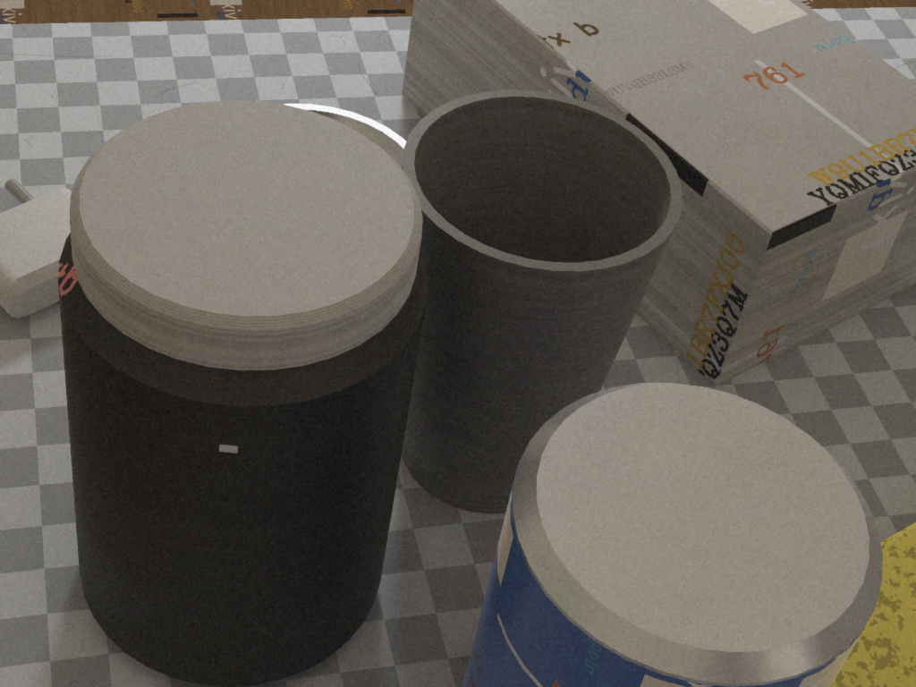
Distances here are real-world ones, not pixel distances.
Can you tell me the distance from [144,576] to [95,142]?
0.220m

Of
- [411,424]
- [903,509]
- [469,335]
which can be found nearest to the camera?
[469,335]

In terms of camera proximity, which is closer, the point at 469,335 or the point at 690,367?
the point at 469,335

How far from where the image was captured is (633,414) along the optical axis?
30.8 centimetres

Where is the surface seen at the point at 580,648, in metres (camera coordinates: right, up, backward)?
(0.023, -0.056, -0.278)

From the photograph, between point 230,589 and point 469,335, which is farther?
point 469,335

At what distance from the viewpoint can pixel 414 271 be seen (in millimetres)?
315

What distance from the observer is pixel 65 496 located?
1.347ft

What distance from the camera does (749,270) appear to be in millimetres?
441

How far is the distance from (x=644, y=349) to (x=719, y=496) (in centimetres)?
18.9

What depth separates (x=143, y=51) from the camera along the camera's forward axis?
1.833ft

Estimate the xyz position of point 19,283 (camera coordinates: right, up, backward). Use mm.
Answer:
(-130, 18, -444)

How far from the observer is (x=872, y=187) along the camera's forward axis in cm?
45.0

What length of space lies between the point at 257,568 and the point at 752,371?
0.674ft

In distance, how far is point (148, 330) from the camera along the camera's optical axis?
0.958 ft

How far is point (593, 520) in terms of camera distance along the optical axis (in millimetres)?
287

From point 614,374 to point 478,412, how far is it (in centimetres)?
9.3
